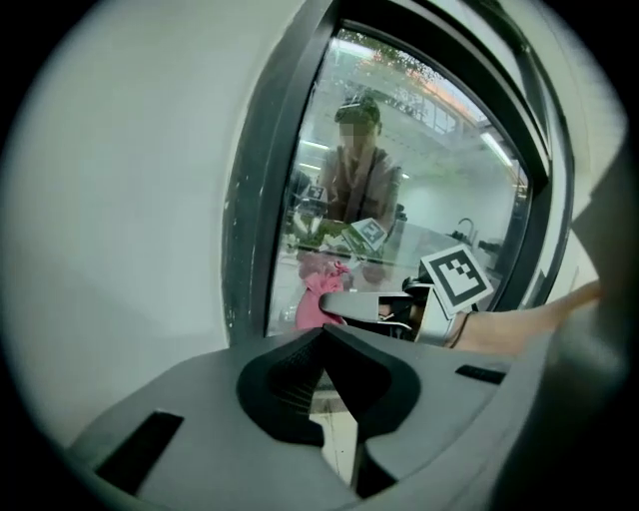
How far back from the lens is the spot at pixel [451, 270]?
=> 13 cm
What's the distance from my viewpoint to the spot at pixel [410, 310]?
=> 14 cm
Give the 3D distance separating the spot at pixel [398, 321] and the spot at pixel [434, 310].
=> 4 cm
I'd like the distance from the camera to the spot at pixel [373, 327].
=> 16 cm
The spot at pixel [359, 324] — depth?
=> 17 cm
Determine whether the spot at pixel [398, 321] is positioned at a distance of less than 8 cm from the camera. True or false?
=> false
